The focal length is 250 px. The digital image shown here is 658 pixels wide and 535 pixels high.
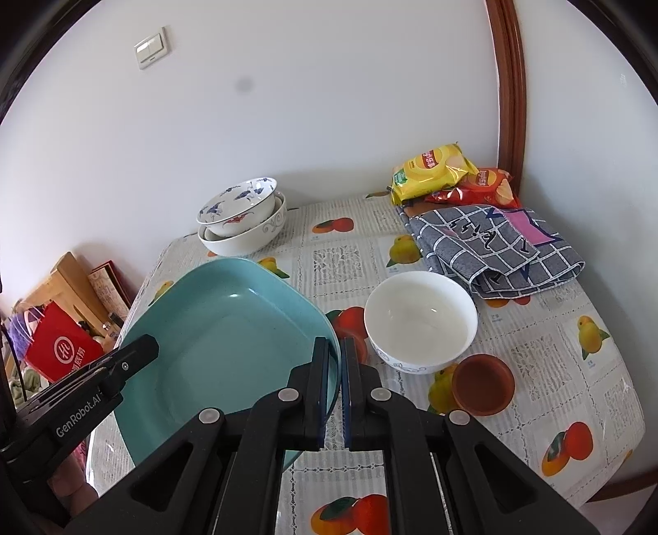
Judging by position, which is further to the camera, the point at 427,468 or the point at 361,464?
the point at 361,464

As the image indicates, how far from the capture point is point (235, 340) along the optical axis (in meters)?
0.151

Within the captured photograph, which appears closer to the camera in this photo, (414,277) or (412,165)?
(414,277)

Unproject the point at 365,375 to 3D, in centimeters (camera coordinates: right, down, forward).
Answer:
(1.2, 3.5, 9.1)

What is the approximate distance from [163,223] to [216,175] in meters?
0.226

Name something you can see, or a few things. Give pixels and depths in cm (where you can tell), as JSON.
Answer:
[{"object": "red bag", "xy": [61, 350]}, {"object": "small brown dish", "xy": [483, 384], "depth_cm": 21.9}, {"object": "folded checked cloth", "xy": [493, 246], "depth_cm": 34.3}, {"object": "white bowl", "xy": [419, 321], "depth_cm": 31.0}, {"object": "teal plate", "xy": [230, 341], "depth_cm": 15.2}]

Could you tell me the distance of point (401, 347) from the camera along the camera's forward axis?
0.953ft

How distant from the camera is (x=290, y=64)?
0.383 m

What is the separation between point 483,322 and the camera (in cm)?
29.0

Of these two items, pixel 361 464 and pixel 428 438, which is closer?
pixel 428 438

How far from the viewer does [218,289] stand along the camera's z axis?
0.166 meters

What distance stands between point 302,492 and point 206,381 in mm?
166

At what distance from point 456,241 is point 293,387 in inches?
12.58

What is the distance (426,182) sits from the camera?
0.442 m

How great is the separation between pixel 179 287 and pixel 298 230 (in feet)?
1.239

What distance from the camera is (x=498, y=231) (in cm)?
35.5

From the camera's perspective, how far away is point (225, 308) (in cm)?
16.3

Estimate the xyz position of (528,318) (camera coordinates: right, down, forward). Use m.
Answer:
(0.270, 0.052, 0.274)
